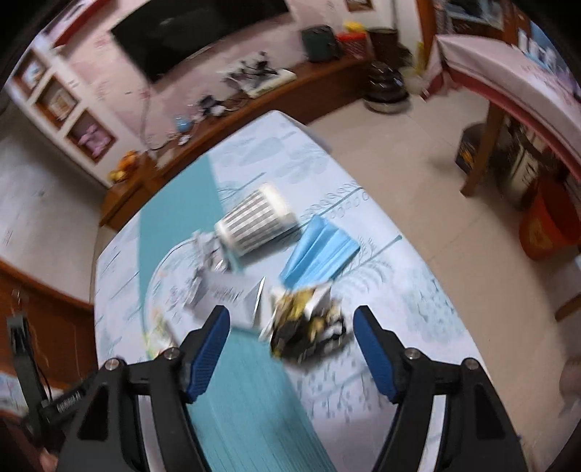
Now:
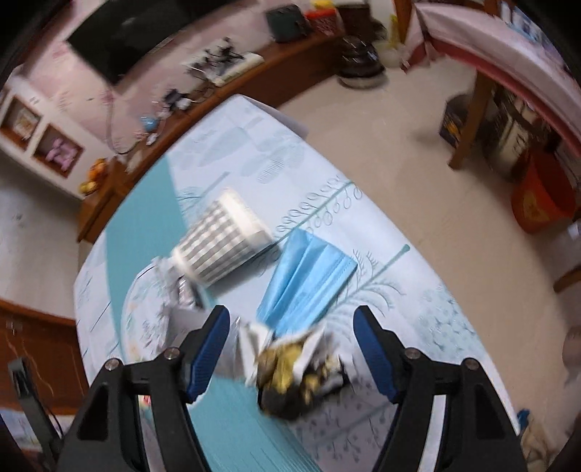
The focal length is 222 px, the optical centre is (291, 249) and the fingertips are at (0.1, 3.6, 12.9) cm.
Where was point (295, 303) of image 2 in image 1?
[310, 269]
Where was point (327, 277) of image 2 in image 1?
[336, 252]
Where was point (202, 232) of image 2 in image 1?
[244, 210]
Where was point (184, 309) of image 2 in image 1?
[216, 272]
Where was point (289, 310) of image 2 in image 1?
[304, 275]
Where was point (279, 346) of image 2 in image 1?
[295, 293]
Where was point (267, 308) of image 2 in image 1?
[288, 270]
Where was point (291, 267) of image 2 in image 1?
[309, 241]
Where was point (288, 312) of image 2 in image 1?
[303, 276]
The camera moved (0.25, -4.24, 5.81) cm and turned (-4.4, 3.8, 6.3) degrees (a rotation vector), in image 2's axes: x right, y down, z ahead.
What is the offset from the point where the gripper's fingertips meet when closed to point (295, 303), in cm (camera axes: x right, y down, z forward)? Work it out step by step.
Match in image 1: (310, 269)
Lens distortion: small
With the camera's turn undone = (310, 269) rotated by (4.4, -3.8, -6.3) degrees = (296, 251)
Shift in y = 251 - 303 = -52 px
Pixels from centre = 251 - 249 = 2 px
Depth = (focal length * move down - pixels from centre * move ahead) / shift = (222 * (-4.24) - 2 * 5.81) / (-52) = (-941.28 - 11.62) / (-52) = -952.9 / (-52) = 18.3 cm
Right of the camera = (x - centre x) * depth / focal length = (295 - 291) * 18.3 / 222 = 0.3 cm
Down from the camera = (y - centre y) * depth / focal length = (303 - 249) * 18.3 / 222 = 4.5 cm
Offset = (right, down, depth) - fingertips = (0.3, 4.5, 18.3) - (0.1, 3.6, 12.9) = (0.2, 0.9, 5.4) cm
Between the fingers? no
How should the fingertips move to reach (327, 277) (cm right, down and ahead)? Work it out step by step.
Match in image 1: (336, 252)
Lens distortion: small
With the camera's turn undone = (336, 252) rotated by (4.4, -3.8, -6.3) degrees = (320, 231)
Shift in y = 231 - 277 = -46 px
Pixels from centre = 231 - 249 = -18 px
Depth = (focal length * move down - pixels from centre * move ahead) / shift = (222 * (-4.24) - (-18) * 5.81) / (-46) = (-941.28 - (-104.58)) / (-46) = -836.7 / (-46) = 18.2 cm
Right of the camera = (x - centre x) * depth / focal length = (327 - 291) * 18.2 / 222 = 3.0 cm
Down from the camera = (y - centre y) * depth / focal length = (277 - 249) * 18.2 / 222 = 2.3 cm
Offset = (right, down, depth) - fingertips = (3.0, 2.3, 18.2) - (0.1, 3.6, 12.9) = (2.9, -1.3, 5.3) cm
Between the fingers? no
